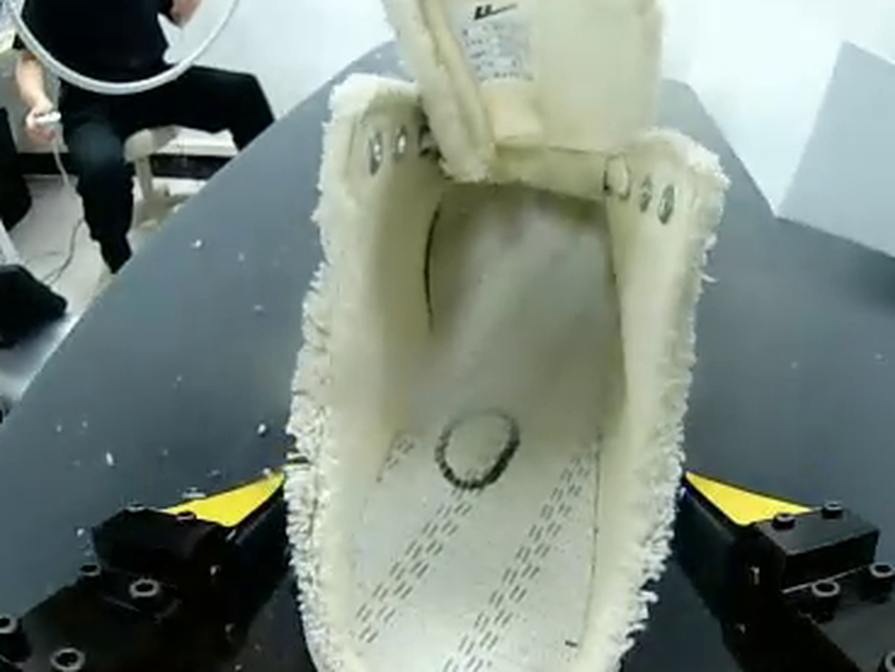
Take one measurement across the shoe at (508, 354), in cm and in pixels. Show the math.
Physical size ≈ 8.0 cm
Edge pixels: (307, 328), (689, 379)
Apparent size = √((689 − 307)² + (379 − 328)²) = 385 px
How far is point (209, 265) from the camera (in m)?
0.212
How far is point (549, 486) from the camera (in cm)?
14.1
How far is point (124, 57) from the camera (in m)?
0.933
